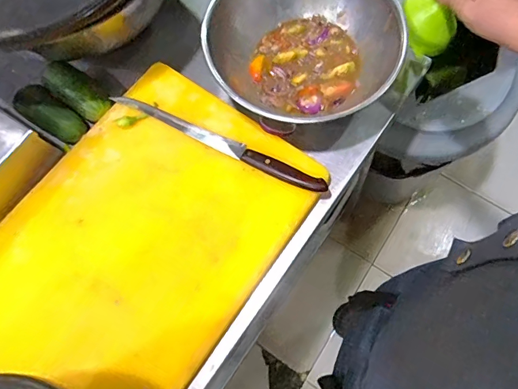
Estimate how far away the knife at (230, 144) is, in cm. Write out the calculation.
Edges: (113, 97), (328, 193)
Actual size parallel to the image plane: about 31.0 cm
Size in pixels = sqrt((328 - 113)^2 + (193 - 97)^2) = 235 px
Focal length: about 400 px
Distance from the camera = focal length * actual size / size in pixels = 400 * 31.0 / 235 = 52.8 cm
